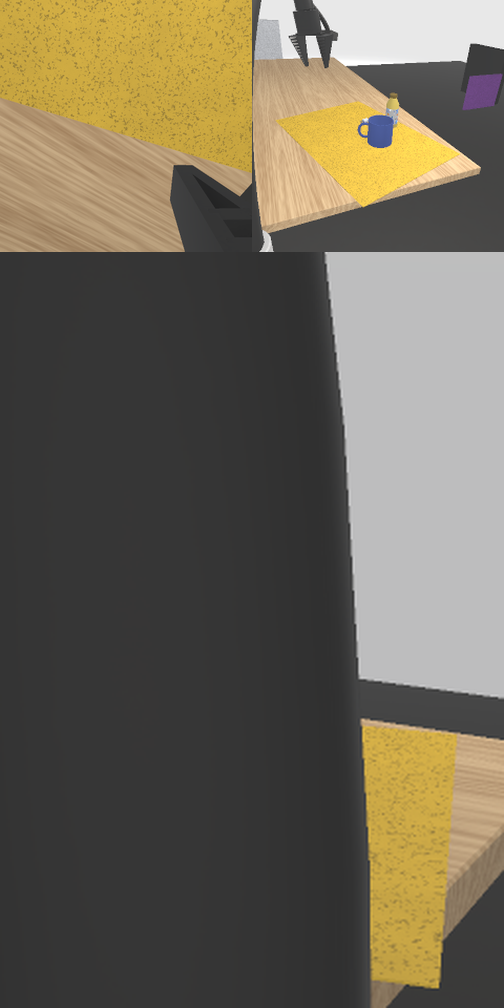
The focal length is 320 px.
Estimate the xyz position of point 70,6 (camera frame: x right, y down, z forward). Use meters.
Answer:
(-0.057, -0.122, 0.327)

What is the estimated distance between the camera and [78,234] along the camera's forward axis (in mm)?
420

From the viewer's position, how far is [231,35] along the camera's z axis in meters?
0.372

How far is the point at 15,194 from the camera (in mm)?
384

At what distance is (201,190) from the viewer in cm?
7.2

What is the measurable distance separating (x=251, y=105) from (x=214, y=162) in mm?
83

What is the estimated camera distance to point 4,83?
0.338 meters

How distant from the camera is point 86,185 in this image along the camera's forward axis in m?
0.399

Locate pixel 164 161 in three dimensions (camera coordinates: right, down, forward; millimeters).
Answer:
(47, 44, 409)

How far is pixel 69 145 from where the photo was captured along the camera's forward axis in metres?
0.377

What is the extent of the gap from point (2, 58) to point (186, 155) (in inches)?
9.62

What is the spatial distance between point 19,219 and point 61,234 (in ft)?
0.190

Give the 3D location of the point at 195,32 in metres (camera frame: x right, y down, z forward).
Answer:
(0.075, -0.101, 0.362)

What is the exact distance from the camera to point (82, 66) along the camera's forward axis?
1.145 feet

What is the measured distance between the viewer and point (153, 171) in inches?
16.19
